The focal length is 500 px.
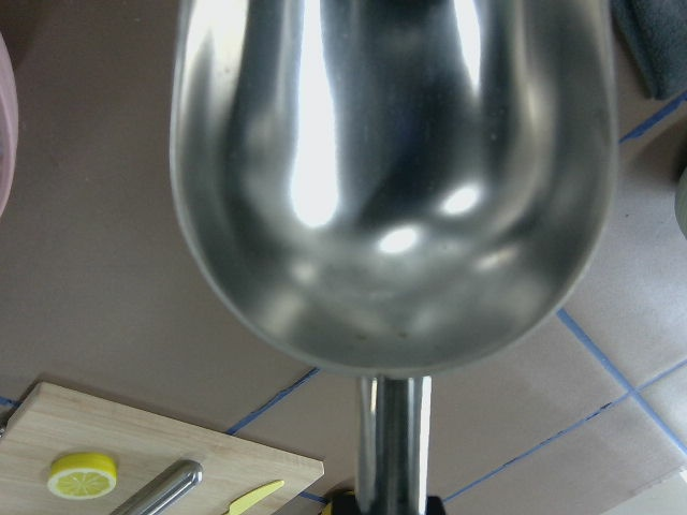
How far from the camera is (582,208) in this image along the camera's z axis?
0.410ft

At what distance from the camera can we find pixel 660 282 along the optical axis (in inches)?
20.51

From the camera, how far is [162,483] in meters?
0.511

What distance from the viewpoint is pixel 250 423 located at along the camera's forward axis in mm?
521

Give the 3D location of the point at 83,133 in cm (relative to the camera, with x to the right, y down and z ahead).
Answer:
(-15.7, -7.3, 29.8)

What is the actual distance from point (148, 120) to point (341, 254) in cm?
22.2

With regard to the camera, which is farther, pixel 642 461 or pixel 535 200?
pixel 642 461

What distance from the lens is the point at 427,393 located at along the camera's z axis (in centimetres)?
12.5

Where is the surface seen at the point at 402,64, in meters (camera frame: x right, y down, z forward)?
(0.016, -0.052, 0.136)

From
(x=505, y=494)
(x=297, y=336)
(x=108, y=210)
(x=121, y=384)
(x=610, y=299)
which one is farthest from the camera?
(x=505, y=494)

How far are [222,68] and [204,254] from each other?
5.2 cm

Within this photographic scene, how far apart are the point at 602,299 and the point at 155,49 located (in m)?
0.474

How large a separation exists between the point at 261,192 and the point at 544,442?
27.83 inches

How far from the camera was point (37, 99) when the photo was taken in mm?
280

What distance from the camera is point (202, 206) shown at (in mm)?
136

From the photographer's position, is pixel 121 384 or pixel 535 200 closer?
pixel 535 200

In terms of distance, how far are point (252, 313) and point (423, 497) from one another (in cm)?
6.6

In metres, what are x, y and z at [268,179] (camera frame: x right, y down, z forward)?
(-0.021, -0.021, 0.134)

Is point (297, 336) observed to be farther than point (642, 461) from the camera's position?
No

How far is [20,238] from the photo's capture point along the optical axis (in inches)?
13.08

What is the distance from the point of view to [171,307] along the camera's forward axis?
1.307 feet

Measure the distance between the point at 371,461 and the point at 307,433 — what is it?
0.460m

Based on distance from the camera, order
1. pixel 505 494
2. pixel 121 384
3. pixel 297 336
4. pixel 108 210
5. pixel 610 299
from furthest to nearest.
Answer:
pixel 505 494 > pixel 610 299 > pixel 121 384 > pixel 108 210 > pixel 297 336
